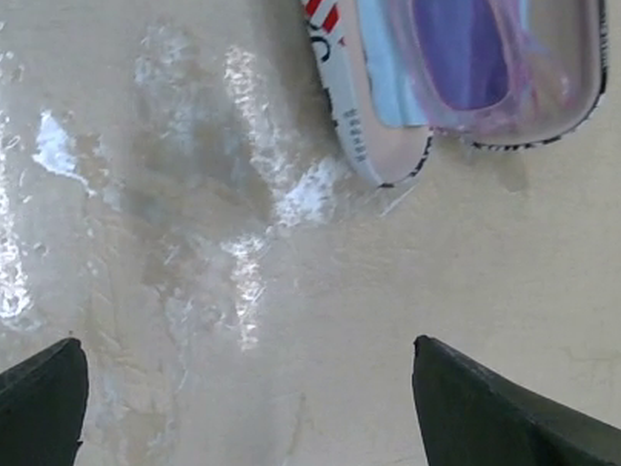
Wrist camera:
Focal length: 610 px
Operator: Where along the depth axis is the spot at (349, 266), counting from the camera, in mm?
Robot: About 267 mm from the camera.
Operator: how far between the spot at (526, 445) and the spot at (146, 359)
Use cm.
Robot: 19.5 cm
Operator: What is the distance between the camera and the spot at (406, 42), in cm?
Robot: The camera is 22.8 cm from the spot at (406, 42).
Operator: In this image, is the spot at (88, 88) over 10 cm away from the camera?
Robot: yes
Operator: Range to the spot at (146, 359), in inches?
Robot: About 10.0 in.
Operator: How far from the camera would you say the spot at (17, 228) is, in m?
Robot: Close to 0.227 m.
